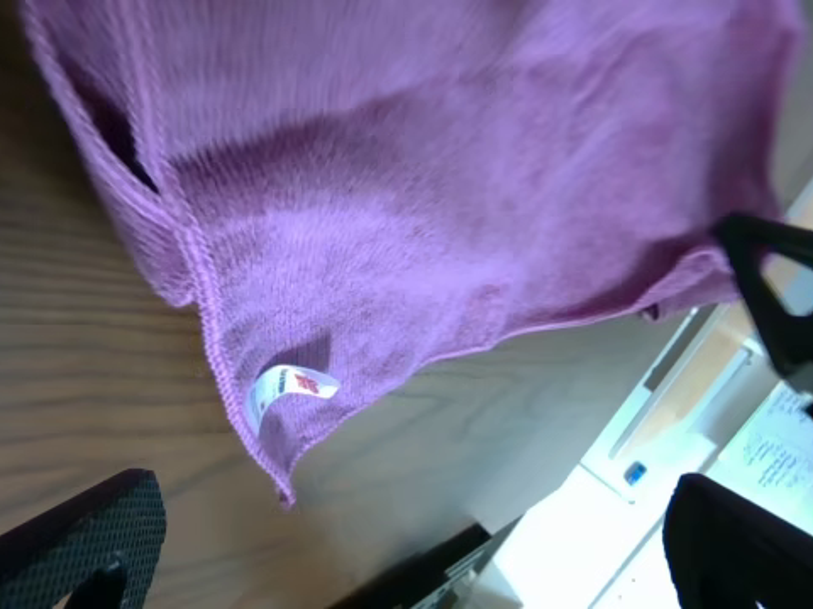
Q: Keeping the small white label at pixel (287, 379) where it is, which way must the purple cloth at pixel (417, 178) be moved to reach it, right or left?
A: Left
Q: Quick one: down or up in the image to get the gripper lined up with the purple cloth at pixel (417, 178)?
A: Up
